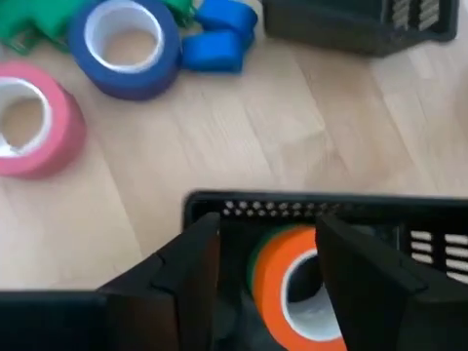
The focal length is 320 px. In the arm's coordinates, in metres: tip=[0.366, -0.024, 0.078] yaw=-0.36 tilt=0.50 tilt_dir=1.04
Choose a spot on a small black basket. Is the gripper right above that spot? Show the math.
Small black basket: at (439, 239)
Where the gripper would land: (247, 224)
Error right in the picture ≈ 0.110 m
Error up in the picture ≈ -0.009 m
Picture right, in the arm's axes = (cos(yaw), sin(yaw)) = (cos(-0.36), sin(-0.36)) = (0.936, -0.352)
Picture up, in the arm's axes = (-sin(yaw), cos(yaw)) = (0.352, 0.936)
Move = error right · picture right + error up · picture up = 0.110 · (0.936, -0.352) + (-0.009) · (0.352, 0.936) = (0.100, -0.047) m
Target = tip + move = (0.366, -0.024) + (0.100, -0.047) = (0.466, -0.071) m
Length of the move = √(0.100² + (-0.047)²) = 0.110 m
Lined up (within 0.02 m)? 0.110 ≥ 0.02, so no
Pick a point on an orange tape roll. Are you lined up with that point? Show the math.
Orange tape roll: at (284, 283)
Where the gripper would land: (247, 224)
Error right in the picture ≈ 0.011 m
Error up in the picture ≈ -0.025 m
Picture right, in the arm's axes = (cos(yaw), sin(yaw)) = (cos(-0.36), sin(-0.36)) = (0.936, -0.352)
Picture up, in the arm's axes = (-sin(yaw), cos(yaw)) = (0.352, 0.936)
Move = error right · picture right + error up · picture up = 0.011 · (0.936, -0.352) + (-0.025) · (0.352, 0.936) = (0.001, -0.027) m
Target = tip + move = (0.366, -0.024) + (0.001, -0.027) = (0.367, -0.051) m
Length of the move = √(0.001² + (-0.027)²) = 0.027 m
Lined up (within 0.02 m)? 0.027 ≥ 0.02, so no
